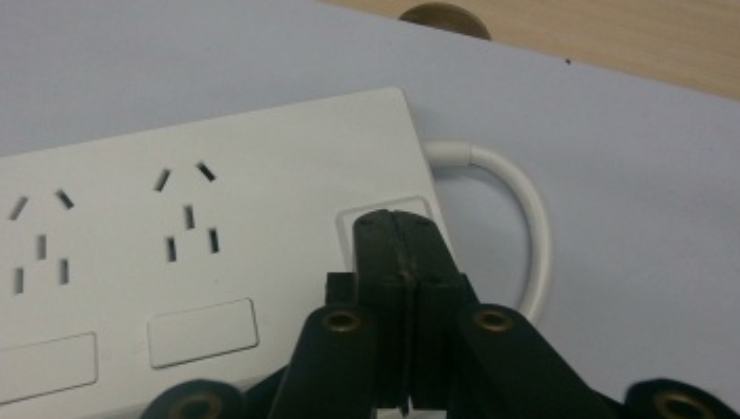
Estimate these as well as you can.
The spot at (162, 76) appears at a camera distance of 19cm.
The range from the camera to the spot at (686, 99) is 19cm.
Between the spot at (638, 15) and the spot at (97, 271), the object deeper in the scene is the spot at (638, 15).
